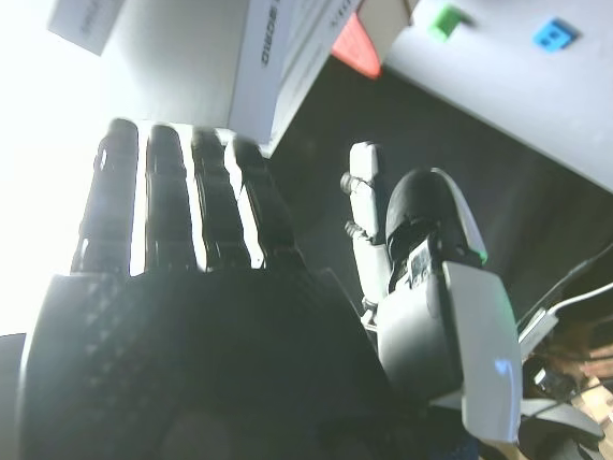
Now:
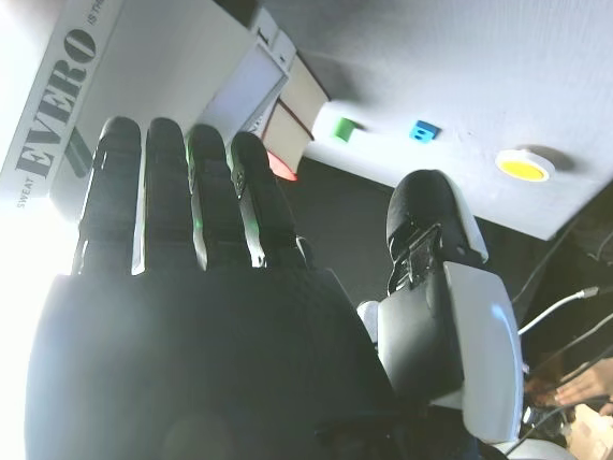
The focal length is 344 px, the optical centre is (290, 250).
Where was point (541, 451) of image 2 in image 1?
[567, 416]
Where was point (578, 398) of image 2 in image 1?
[604, 372]
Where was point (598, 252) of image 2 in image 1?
out of view
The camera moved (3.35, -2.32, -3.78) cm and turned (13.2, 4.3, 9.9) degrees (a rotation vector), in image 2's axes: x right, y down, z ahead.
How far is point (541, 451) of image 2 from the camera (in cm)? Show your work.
Match in image 1: (567, 416)
Lens distortion: too large to triangulate
Depth: about 42.9 cm
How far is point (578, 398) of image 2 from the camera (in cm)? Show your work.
Match in image 1: (604, 372)
Lens distortion: too large to triangulate
Depth: about 71.2 cm
